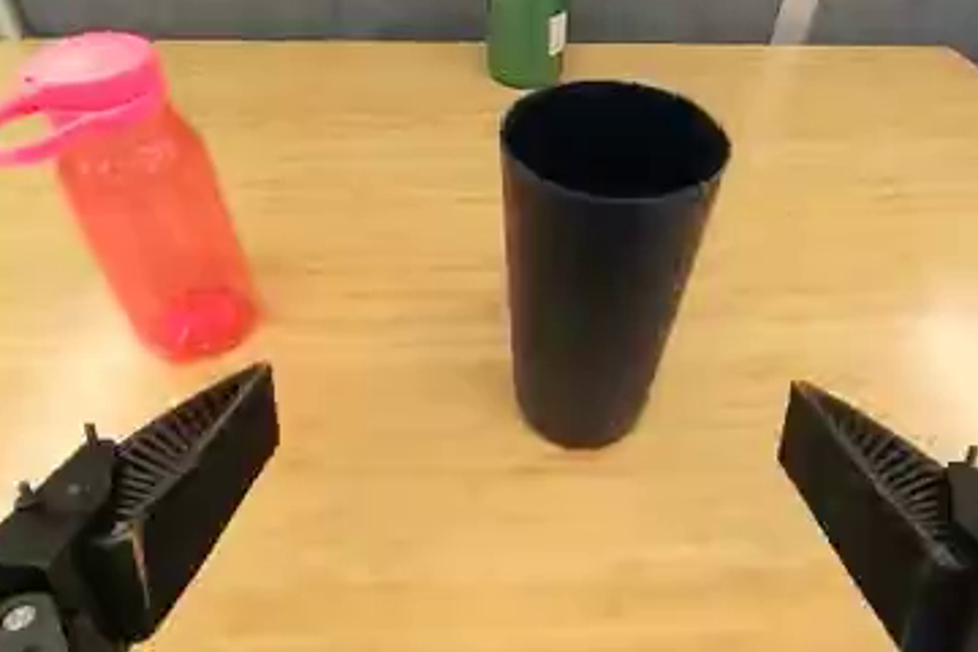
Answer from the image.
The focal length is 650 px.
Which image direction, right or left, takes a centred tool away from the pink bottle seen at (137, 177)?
Right.

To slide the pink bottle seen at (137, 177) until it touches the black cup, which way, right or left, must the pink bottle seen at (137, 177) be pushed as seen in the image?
Right.

